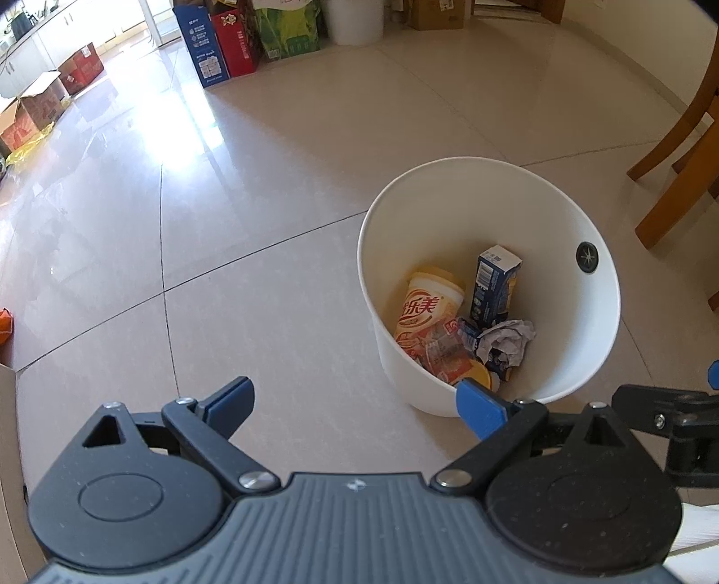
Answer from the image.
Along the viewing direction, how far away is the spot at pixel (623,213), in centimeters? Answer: 61.9
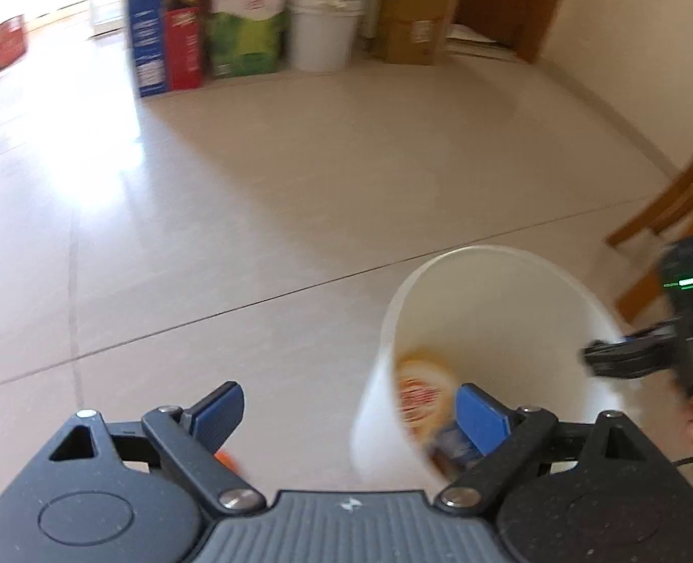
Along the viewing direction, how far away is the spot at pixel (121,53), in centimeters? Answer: 123.9
